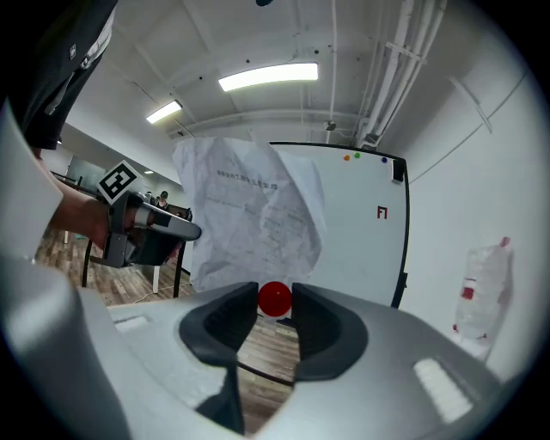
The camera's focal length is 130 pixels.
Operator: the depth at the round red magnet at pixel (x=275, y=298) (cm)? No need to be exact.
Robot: 11 cm
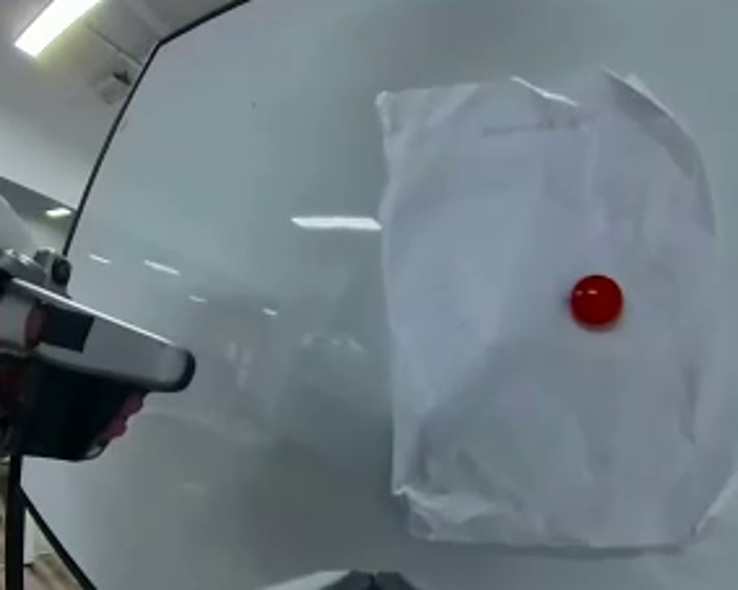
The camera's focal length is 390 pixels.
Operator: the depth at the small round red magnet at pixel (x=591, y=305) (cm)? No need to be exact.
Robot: 22 cm
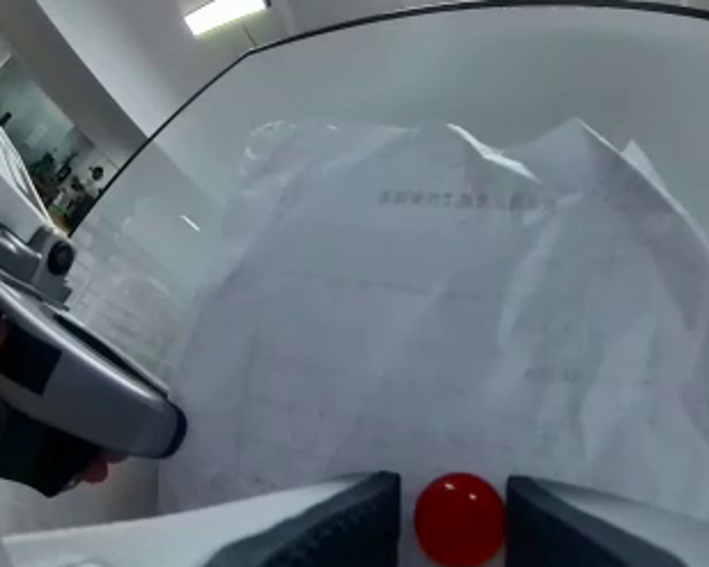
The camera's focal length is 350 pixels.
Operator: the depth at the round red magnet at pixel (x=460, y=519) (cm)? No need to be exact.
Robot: 9 cm
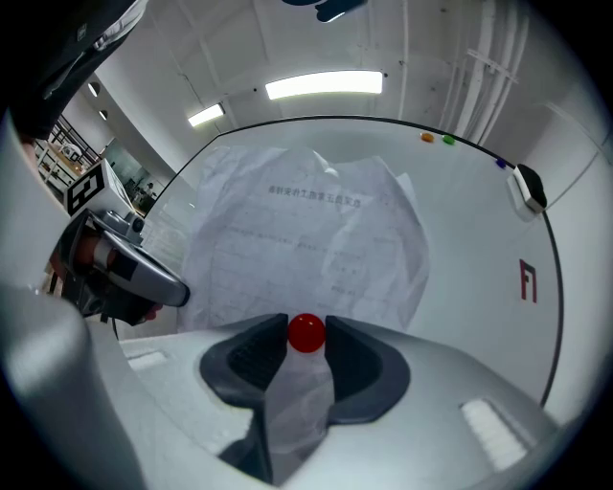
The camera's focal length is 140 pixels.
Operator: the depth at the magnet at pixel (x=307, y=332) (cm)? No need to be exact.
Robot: 11 cm
